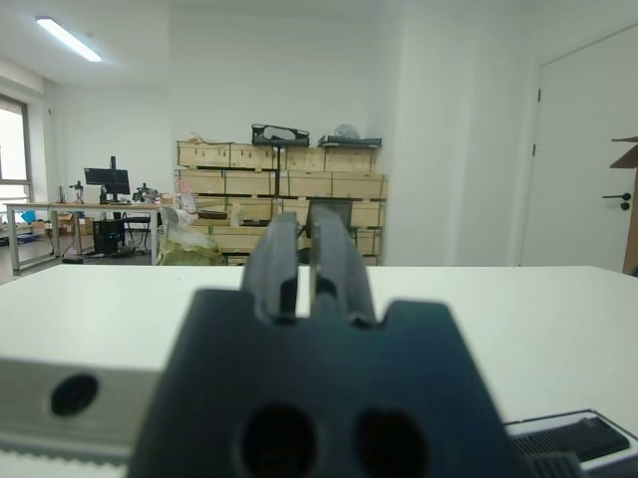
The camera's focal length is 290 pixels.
Operator: Please report the distance between the lens and the spot at pixel (356,362).
Robot: approximately 0.05 metres
Operator: Report the point-to-point distance between the spot at pixel (208,119) and the spot at pixel (85,238).
Robot: approximately 2.83 metres
Operator: Determine whether the spot at pixel (239,59) is positioned at a distance of less than 5.7 metres from the camera.
Robot: yep
Operator: Report the point-to-point distance between the spot at pixel (530,141) and the spot at pixel (356,362).
Robot: approximately 3.05 metres
Operator: Taking the spot at pixel (530,141) as the reference, how far behind it is the spot at pixel (325,44) in depth?
Robot: approximately 0.52 metres
